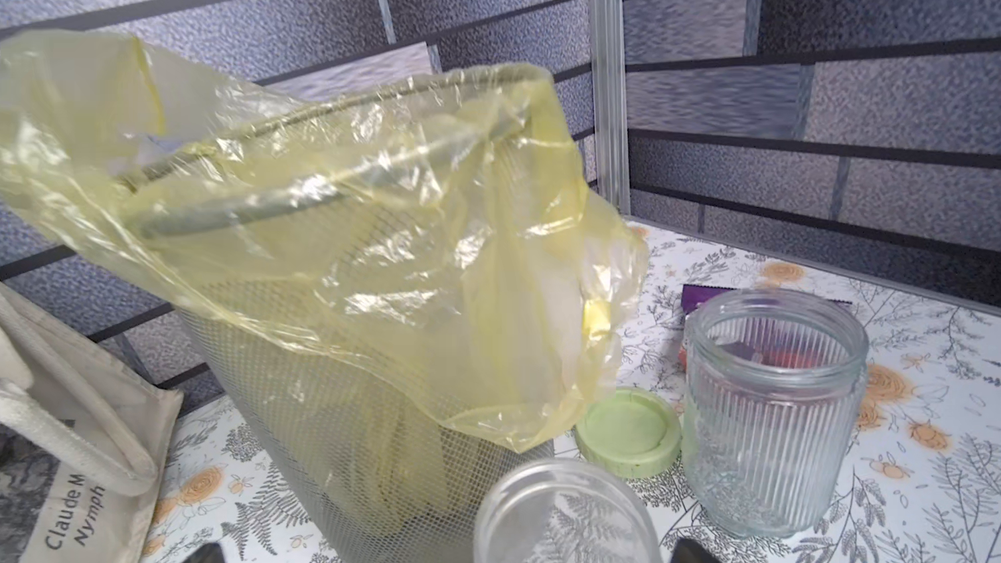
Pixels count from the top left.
### How much length does the slim jar at pixel (778, 348) have in inches?
5.3

### If you stretched a string from the green lid at pixel (628, 428) straight to the slim jar at pixel (778, 348), how long would it be in inches?
5.2

### Given the green lid at pixel (628, 428) and the slim jar at pixel (778, 348), return the one farther from the camera.
green lid

